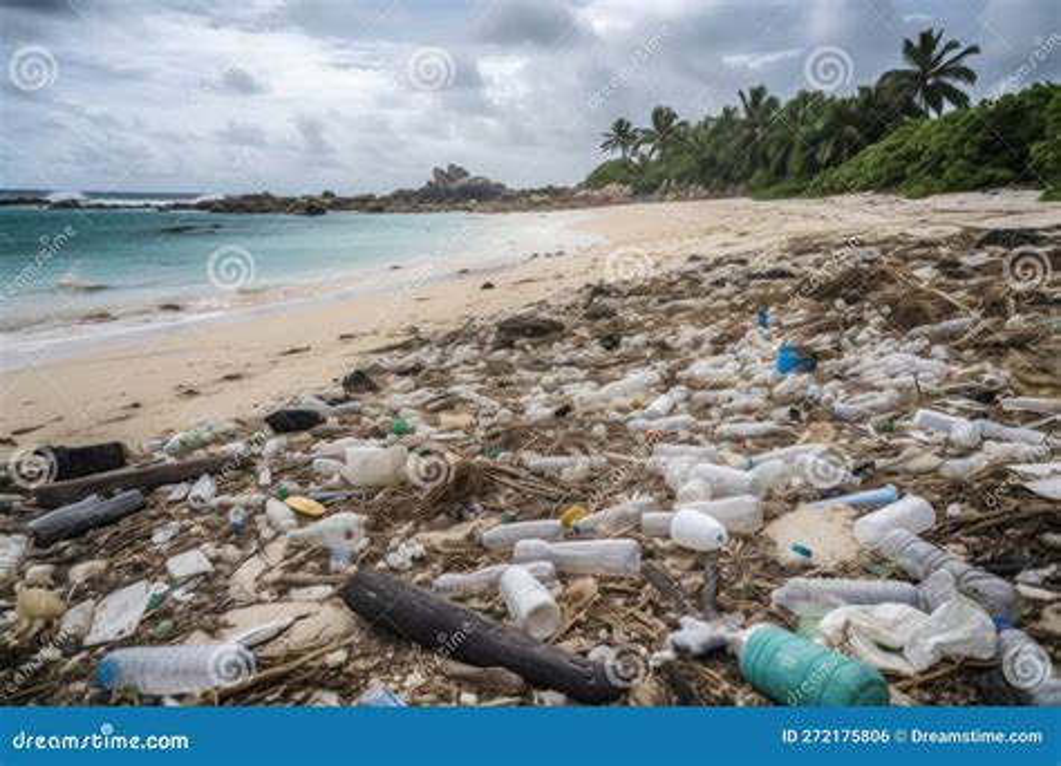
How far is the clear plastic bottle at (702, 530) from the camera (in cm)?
251.7
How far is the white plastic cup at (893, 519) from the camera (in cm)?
242.6
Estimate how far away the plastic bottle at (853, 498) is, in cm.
264.8
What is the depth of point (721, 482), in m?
2.888
